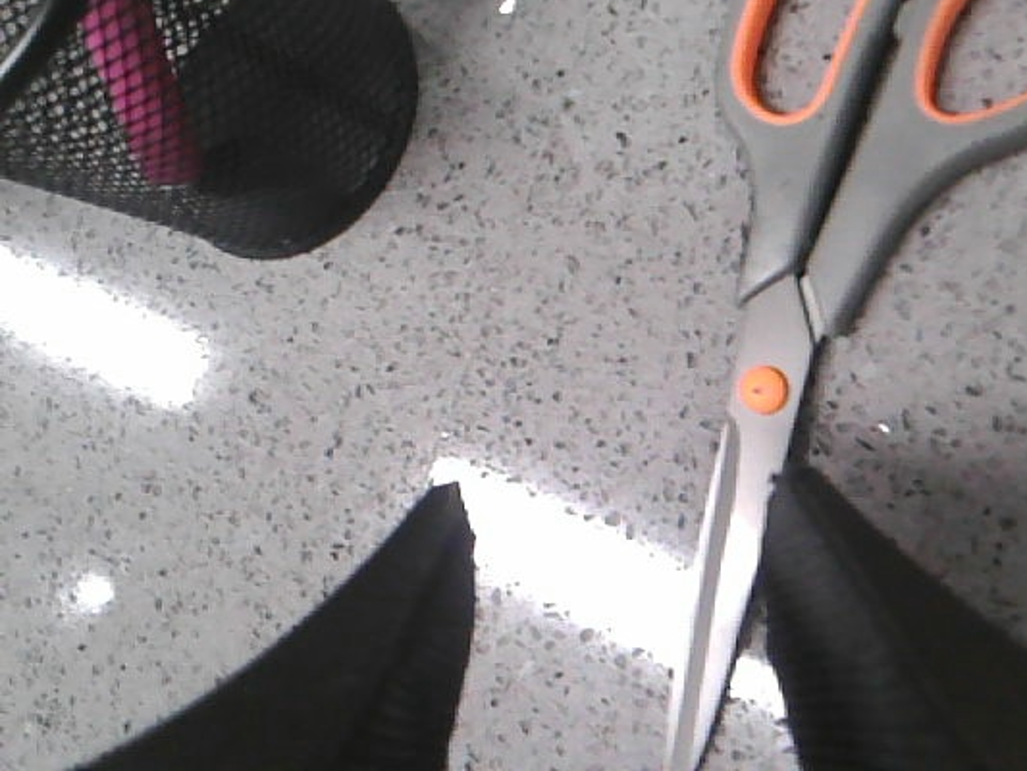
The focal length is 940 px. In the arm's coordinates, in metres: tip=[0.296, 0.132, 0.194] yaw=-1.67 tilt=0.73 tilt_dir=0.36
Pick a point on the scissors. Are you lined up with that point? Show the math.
Scissors: pixel (844, 168)
Where the gripper would land if it went straight down: (779, 547)
Offset right in the image: about 0.022 m
Offset up in the image: about 0.074 m
Image right, in the arm's axes = (cos(yaw), sin(yaw)) = (cos(-1.67), sin(-1.67)) = (-0.099, -0.995)
Image up, in the arm's axes = (-sin(yaw), cos(yaw)) = (0.995, -0.099)
Move = offset right * image right + offset up * image up = 0.022 * (-0.099, -0.995) + 0.074 * (0.995, -0.099) = (0.071, -0.029) m
Goal = tip + move = (0.296, 0.132) + (0.071, -0.029) = (0.367, 0.103) m
Length of the move = sqrt(0.071^2 + (-0.029)^2) = 0.077 m
Lined up (within 0.02 m)? 0.077 >= 0.02, so no
